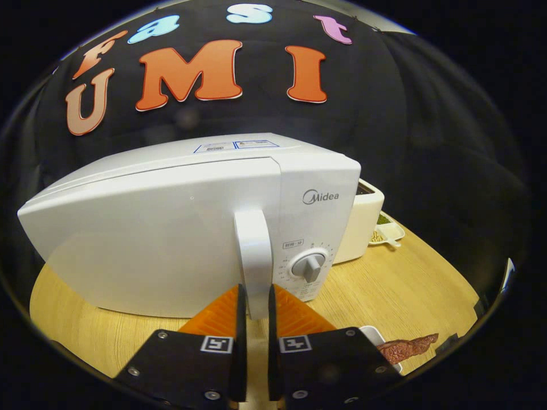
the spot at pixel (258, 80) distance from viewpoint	17.8in
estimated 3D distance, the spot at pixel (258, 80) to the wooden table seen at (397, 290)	28.2in
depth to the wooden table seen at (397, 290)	10.6in
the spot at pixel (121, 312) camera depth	7.1in
